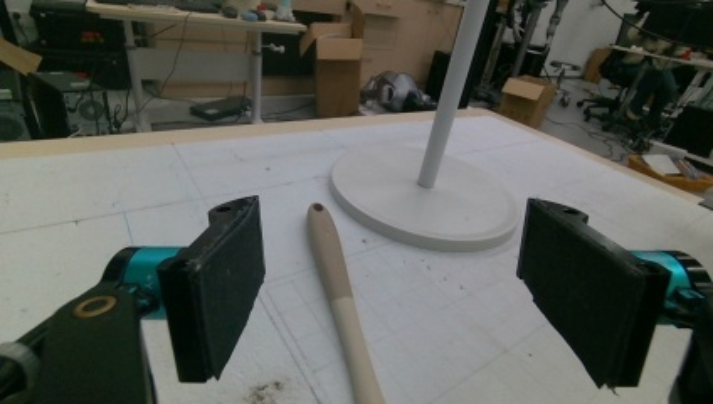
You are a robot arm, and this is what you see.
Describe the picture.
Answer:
Two black gripper jaws reach over a white tabletop holding a beige handle and a round white base with a pole, with a cluttered workspace behind.
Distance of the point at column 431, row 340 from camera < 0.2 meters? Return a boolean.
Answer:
false
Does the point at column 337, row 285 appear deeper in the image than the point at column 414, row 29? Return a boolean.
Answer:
false
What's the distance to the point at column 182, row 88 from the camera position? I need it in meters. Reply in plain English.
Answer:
The estimated depth of the point at column 182, row 88 from the camera is 2.41 meters.
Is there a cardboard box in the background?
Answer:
Yes, there is a cardboard box in the background.
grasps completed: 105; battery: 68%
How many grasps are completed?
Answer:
105 grasps are completed.
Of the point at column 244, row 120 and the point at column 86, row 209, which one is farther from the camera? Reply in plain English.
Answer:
Comparing how far the point at column 86, row 209 and the point at column 244, row 120 are from the camera, the farther is the point at column 244, row 120.
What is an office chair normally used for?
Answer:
Sitting at a desk.
